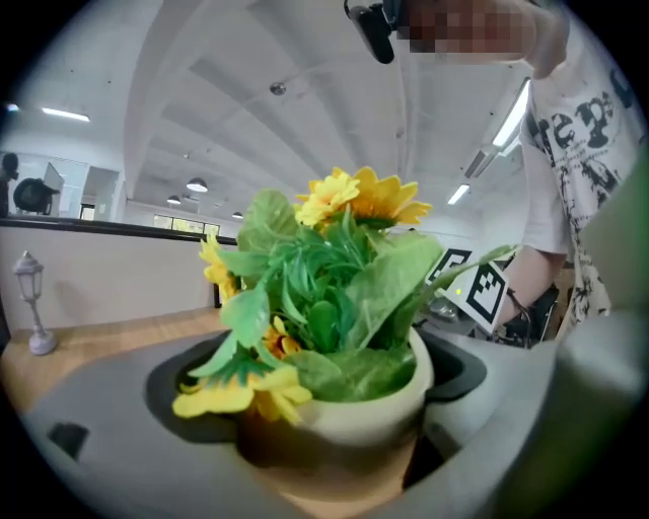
Comparing point (430,155) and point (328,152), the smaller distance from the camera belongs to point (430,155).
Point (277,135) and point (422,199) differ in depth, and the closer of them is point (277,135).
A straight line from point (422,199) to point (430,155) would be 2.25 m long.
From the lens, point (214,165) is about 3.54 m away.
Point (407,156) has a depth from the camera of 2.73 m.
The depth of point (222,189) is 4.93 m.
